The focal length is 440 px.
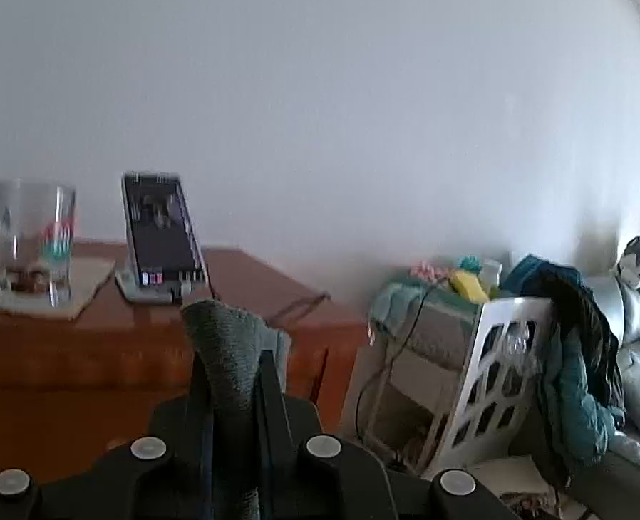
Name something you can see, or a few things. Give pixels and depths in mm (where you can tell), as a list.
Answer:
- orange wooden nightstand (58, 360): 333 mm
- grey-green knit underwear (229, 352)

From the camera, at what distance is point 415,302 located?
930 mm

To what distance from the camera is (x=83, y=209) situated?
0.647 metres

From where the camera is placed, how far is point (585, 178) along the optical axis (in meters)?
1.571

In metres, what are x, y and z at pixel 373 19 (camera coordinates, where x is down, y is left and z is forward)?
(-0.533, -0.144, 0.876)

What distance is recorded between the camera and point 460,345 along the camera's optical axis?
0.883 meters

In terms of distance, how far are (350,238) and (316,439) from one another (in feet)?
2.894

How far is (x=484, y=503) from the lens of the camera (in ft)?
0.208

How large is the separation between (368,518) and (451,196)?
112.1cm

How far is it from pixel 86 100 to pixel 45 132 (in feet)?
0.286

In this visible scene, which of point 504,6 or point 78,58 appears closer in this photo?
point 78,58

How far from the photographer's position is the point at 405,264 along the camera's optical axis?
3.494 feet

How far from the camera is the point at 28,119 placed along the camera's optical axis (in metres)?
0.562

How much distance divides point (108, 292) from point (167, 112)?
394 millimetres

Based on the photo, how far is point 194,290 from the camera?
433mm

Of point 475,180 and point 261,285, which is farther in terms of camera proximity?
point 475,180

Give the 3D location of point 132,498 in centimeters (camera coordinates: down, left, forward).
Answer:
(4.0, 2.9, 6.0)

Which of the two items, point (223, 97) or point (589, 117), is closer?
point (223, 97)
